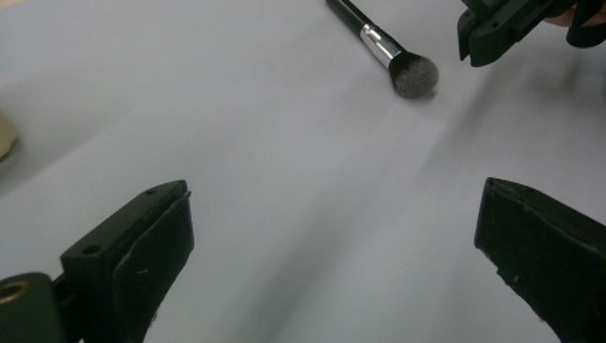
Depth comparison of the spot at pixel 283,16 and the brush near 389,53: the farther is the spot at pixel 283,16.
